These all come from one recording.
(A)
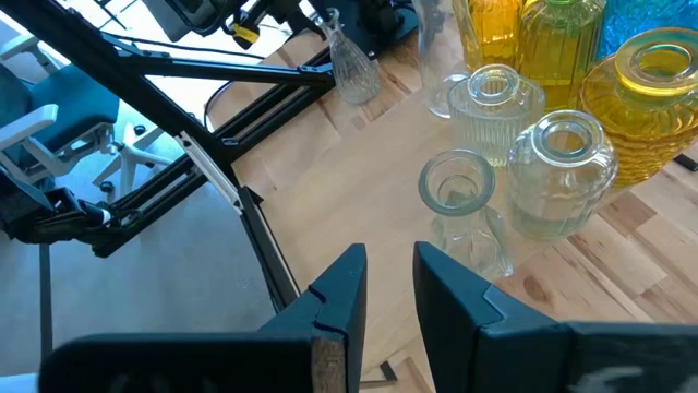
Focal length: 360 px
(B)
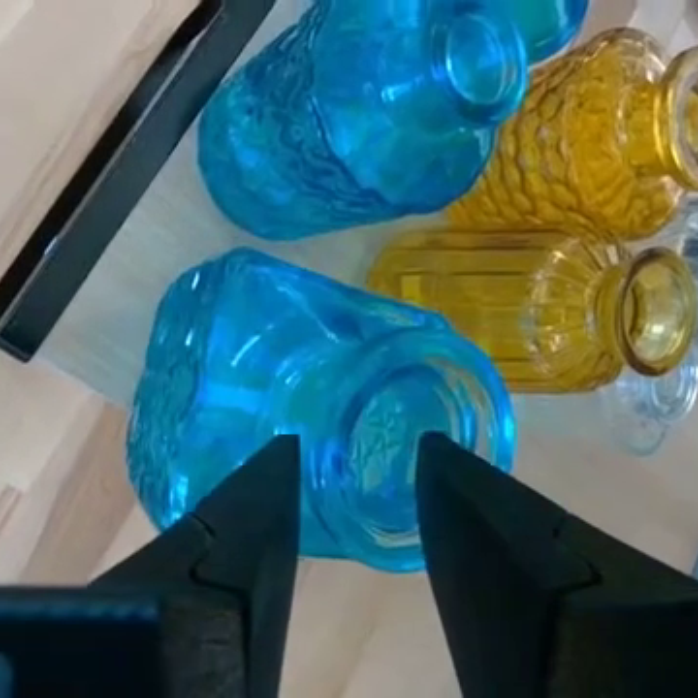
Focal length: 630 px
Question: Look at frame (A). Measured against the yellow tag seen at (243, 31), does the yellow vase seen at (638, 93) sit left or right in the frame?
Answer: right

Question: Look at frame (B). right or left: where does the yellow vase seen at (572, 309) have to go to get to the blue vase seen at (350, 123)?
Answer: left

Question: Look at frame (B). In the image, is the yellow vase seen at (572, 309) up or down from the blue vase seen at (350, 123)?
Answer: down

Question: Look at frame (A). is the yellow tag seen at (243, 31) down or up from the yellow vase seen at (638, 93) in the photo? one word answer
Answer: up

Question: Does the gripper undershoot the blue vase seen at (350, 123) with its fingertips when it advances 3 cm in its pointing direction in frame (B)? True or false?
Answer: true

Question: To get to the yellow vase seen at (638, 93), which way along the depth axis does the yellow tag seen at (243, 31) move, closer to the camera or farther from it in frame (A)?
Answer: closer

